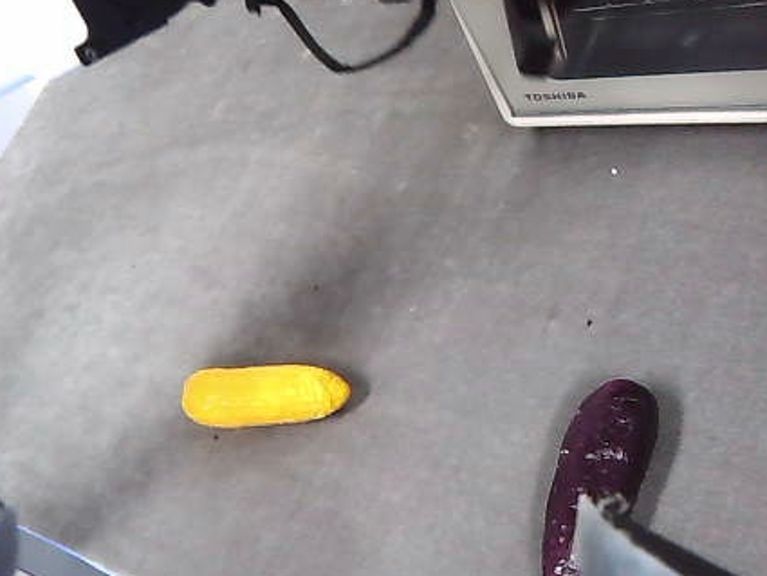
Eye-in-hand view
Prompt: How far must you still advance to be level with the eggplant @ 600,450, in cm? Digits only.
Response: 26.9

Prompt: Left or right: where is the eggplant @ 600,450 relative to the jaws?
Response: right

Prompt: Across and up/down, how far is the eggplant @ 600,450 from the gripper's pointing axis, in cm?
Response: right: 15.4, down: 12.6

